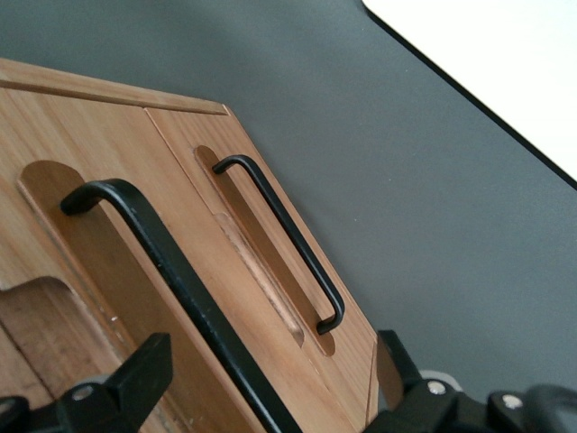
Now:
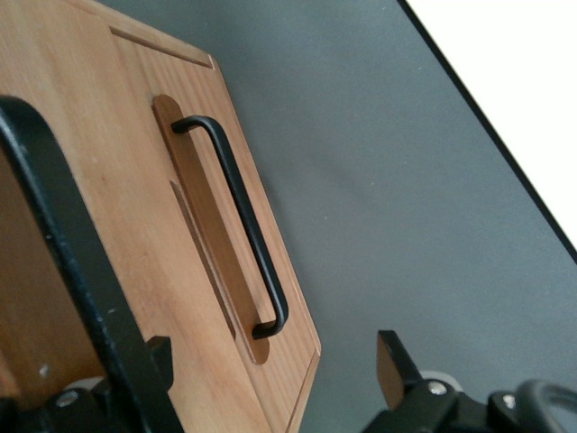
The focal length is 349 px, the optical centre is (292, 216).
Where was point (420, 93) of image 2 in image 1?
[412, 91]
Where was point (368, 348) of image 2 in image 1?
[422, 331]
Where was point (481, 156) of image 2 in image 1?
[481, 132]
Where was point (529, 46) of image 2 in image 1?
[497, 28]
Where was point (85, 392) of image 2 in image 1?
on the gripper
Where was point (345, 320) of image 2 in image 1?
[395, 309]
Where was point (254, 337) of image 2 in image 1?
[319, 333]
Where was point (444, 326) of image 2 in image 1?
[489, 293]
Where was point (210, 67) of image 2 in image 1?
[226, 114]
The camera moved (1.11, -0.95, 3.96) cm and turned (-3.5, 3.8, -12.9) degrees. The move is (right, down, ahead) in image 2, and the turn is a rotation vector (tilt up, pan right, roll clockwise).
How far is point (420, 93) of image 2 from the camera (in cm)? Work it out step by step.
In image 1: (412, 91)
Lens distortion: small
Without the rotation = (412, 91) rotated by (3.5, -3.8, 12.9) degrees = (416, 97)
Disparity in x = 416 − 420 = -4 px, too small to triangulate
Depth by eye ≈ 31.4 cm
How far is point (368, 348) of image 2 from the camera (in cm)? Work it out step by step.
In image 1: (422, 331)
Lens distortion: small
Without the rotation = (422, 331) rotated by (3.5, -3.8, 12.9) degrees = (369, 328)
Disparity in y = 328 − 348 = -20 px
Pixels from centre = 328 − 216 = 112 px
Depth = (focal length × move down − pixels from centre × move ahead) / disparity = (349 × (-0.95) − 112 × 3.96) / (-20) = (-331.55 − 443.52) / (-20) = -775.07 / (-20) = 38.8 cm
